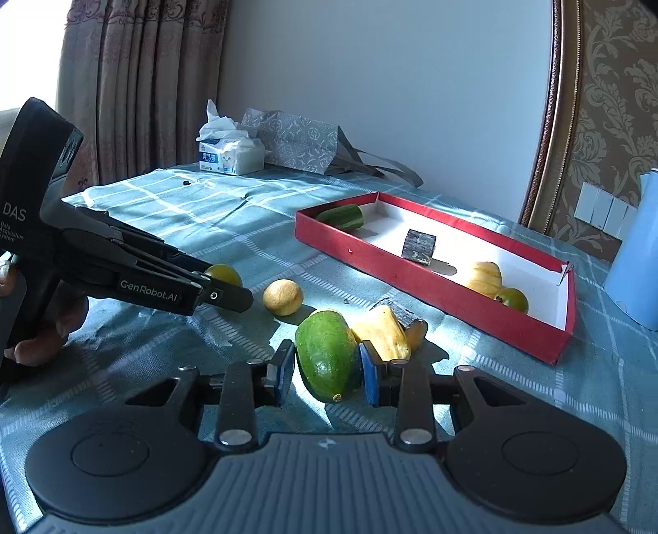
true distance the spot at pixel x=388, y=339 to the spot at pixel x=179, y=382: 130 millimetres
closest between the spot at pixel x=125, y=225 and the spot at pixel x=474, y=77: the spot at pixel x=125, y=225
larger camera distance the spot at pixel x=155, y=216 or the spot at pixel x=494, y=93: the spot at pixel x=494, y=93
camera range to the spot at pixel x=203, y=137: 622 millimetres
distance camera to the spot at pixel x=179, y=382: 76 millimetres
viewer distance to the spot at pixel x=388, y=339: 179 millimetres
